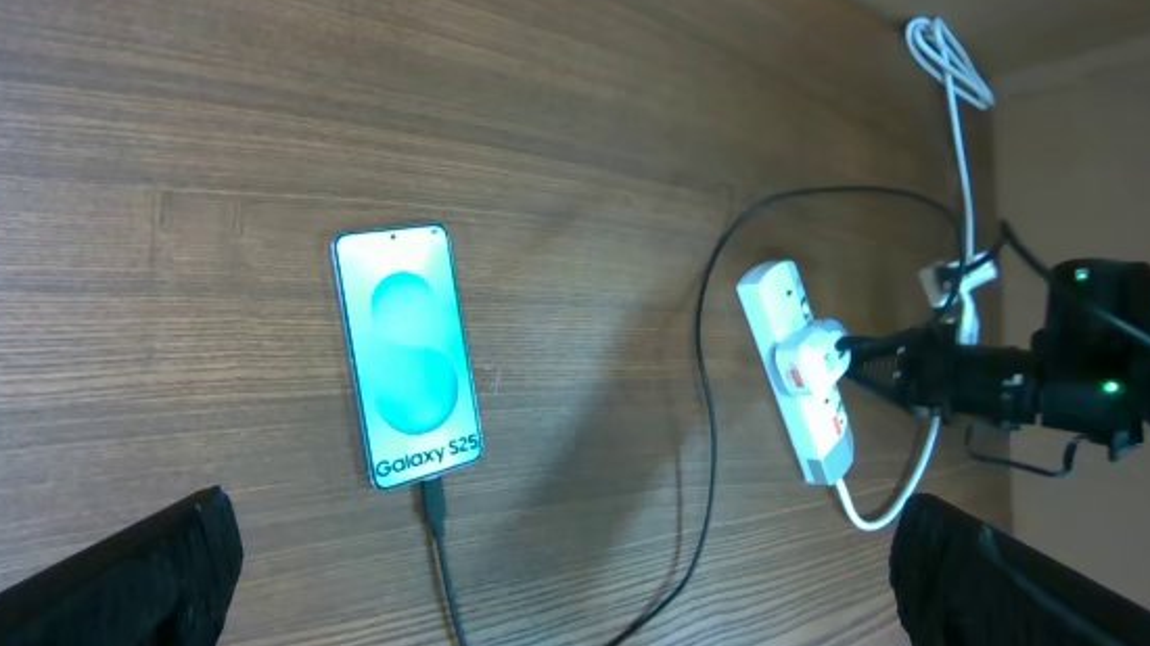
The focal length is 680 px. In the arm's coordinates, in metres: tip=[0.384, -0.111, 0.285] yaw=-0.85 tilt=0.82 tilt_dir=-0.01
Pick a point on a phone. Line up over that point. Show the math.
Phone: pixel (415, 389)
Where the gripper would land: (226, 409)
Offset right in the picture: about 0.096 m
Offset up in the picture: about 0.010 m
Picture right, in the arm's axes = (cos(yaw), sin(yaw)) = (cos(-0.85), sin(-0.85)) = (0.660, -0.751)
Picture up, in the arm's axes = (-sin(yaw), cos(yaw)) = (0.751, 0.660)
Move = offset right * picture right + offset up * picture up = 0.096 * (0.660, -0.751) + 0.010 * (0.751, 0.660) = (0.071, -0.065) m
Target = tip + move = (0.384, -0.111) + (0.071, -0.065) = (0.455, -0.176) m
Distance to move = sqrt(0.071^2 + (-0.065)^2) = 0.096 m
Lined up before moving (within 0.02 m)? 0.096 >= 0.02, so no
